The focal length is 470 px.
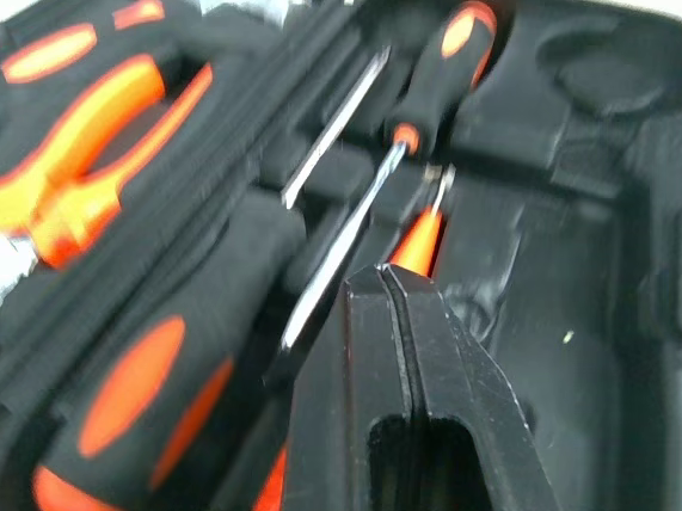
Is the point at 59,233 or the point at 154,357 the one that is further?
the point at 59,233

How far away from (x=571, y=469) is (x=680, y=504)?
0.073ft

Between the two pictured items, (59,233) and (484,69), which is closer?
(59,233)

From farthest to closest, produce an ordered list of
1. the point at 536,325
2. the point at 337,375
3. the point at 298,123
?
the point at 298,123 → the point at 536,325 → the point at 337,375

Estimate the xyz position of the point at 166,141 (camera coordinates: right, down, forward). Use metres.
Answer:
(-0.056, -0.037, 0.153)

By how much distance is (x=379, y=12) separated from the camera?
0.199 metres

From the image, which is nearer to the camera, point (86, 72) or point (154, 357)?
point (154, 357)

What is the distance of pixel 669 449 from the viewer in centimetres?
9.7

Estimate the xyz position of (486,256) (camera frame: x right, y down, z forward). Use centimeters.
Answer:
(3.8, 0.0, 12.5)

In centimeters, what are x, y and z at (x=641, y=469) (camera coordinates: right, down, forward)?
(6.5, 4.6, 10.1)

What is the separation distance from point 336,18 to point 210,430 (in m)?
0.160

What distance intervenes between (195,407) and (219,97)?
0.106m

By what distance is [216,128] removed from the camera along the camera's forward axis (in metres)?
0.153

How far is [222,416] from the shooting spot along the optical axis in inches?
4.52

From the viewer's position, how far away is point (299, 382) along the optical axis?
0.063 metres

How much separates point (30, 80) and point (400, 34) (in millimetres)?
143

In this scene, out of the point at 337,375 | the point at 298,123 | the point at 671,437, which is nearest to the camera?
the point at 337,375

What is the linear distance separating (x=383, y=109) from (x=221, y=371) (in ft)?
0.355

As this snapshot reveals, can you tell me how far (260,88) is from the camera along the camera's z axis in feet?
0.541

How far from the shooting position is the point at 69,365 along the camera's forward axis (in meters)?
0.109

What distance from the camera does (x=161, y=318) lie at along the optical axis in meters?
0.114

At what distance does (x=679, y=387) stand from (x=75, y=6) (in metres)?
0.264

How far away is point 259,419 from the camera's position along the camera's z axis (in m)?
0.114
